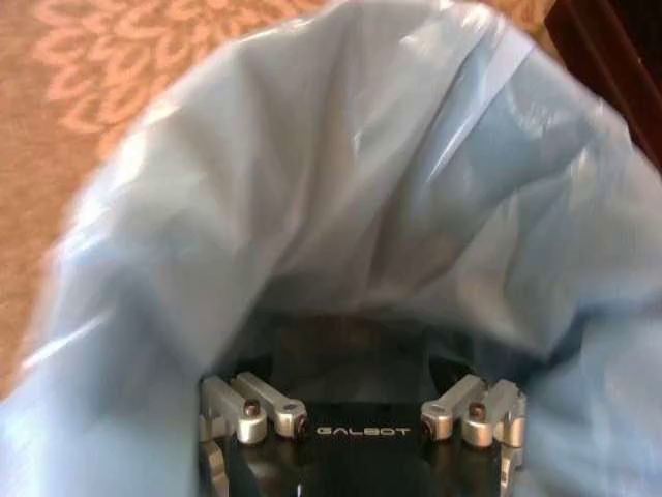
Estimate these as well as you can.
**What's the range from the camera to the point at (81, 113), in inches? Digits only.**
15.6

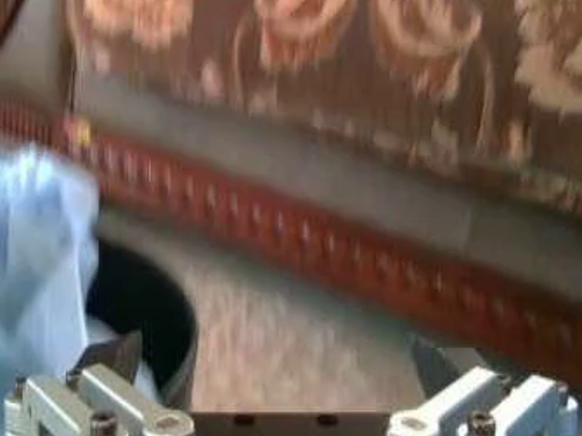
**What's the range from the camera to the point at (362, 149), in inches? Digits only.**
29.3

